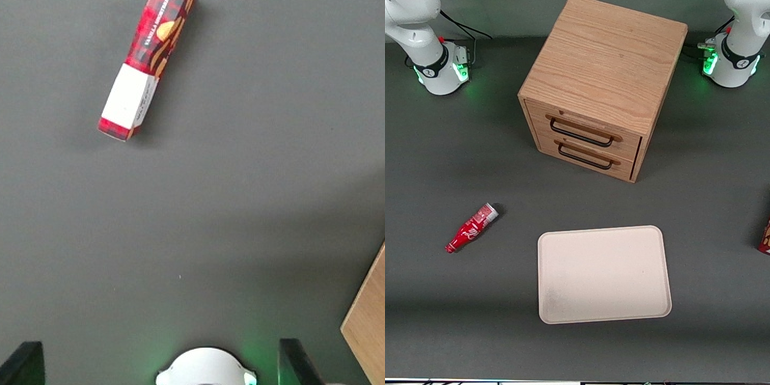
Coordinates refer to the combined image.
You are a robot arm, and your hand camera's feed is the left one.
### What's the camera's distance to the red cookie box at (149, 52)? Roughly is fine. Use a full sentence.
The camera is separated from the red cookie box at (149, 52) by 50 cm.

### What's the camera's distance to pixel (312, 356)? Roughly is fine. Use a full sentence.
The camera is separated from pixel (312, 356) by 72 cm.

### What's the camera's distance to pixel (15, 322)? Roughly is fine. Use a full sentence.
The camera is separated from pixel (15, 322) by 72 cm.

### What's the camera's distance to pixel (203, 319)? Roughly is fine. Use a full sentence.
The camera is separated from pixel (203, 319) by 71 cm.

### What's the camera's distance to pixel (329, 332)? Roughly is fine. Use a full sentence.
The camera is separated from pixel (329, 332) by 71 cm.

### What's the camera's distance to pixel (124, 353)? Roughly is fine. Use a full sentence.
The camera is separated from pixel (124, 353) by 73 cm.

